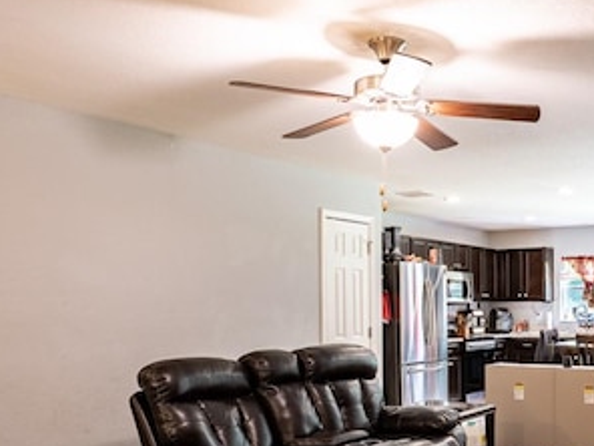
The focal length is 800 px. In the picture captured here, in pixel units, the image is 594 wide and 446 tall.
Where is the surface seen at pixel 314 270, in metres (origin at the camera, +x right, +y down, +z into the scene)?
(0.14, 0.38, 6.34)

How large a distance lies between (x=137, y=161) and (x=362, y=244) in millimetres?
2445

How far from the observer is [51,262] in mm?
4534

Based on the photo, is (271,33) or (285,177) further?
(285,177)

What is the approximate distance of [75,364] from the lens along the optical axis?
4.59 metres

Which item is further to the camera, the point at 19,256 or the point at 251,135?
the point at 251,135

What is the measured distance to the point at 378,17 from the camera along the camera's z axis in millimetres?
3134

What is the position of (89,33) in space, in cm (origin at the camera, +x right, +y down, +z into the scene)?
(-82, -75, 339)

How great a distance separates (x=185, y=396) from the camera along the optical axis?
4208 millimetres

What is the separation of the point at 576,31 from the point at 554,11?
0.86ft

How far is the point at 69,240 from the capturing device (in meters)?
4.64

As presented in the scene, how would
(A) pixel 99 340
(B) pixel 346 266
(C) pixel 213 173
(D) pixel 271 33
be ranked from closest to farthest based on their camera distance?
(D) pixel 271 33 → (A) pixel 99 340 → (C) pixel 213 173 → (B) pixel 346 266

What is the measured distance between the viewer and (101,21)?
3234mm

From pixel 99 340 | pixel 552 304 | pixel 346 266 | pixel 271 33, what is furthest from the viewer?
pixel 552 304

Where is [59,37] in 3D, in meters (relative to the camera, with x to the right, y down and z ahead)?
(-0.96, -0.75, 3.45)

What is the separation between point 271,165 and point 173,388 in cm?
233

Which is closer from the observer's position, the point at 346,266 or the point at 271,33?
the point at 271,33

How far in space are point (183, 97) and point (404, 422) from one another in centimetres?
236

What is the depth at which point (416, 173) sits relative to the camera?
6.51 metres

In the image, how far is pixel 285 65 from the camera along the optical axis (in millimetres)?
3793

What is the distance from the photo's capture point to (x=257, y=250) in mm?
5863

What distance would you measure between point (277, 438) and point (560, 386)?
2.41 meters

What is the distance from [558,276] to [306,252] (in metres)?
6.11
